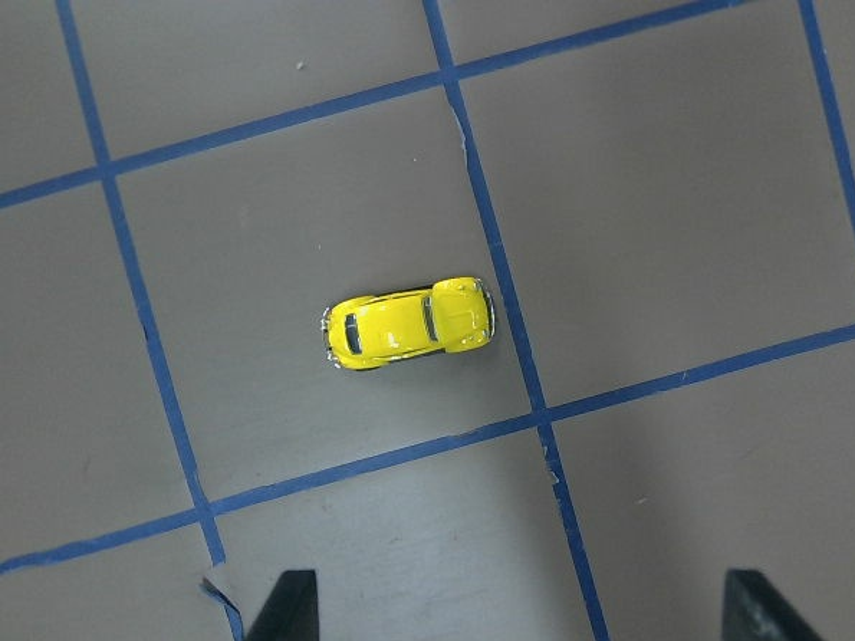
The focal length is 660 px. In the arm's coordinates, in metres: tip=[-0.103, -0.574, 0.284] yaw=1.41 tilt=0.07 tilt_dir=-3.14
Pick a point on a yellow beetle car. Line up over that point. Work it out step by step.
Yellow beetle car: at (371, 331)
Spot straight below the gripper: (487, 413)
Offset right in the image ≈ -0.073 m
Offset up in the image ≈ 0.058 m
Image right, in the arm's axes = (cos(yaw), sin(yaw)) = (cos(1.41), sin(1.41)) = (0.160, 0.987)
Image up, in the arm's axes = (-sin(yaw), cos(yaw)) = (-0.987, 0.160)
Move = offset right * image right + offset up * image up = -0.073 * (0.160, 0.987) + 0.058 * (-0.987, 0.160) = (-0.069, -0.063) m
Target = tip + move = (-0.103, -0.574) + (-0.069, -0.063) = (-0.172, -0.637) m
Length of the move = sqrt((-0.069)^2 + (-0.063)^2) = 0.093 m
Lined up already (within 0.02 m)? 0.093 >= 0.02, so no
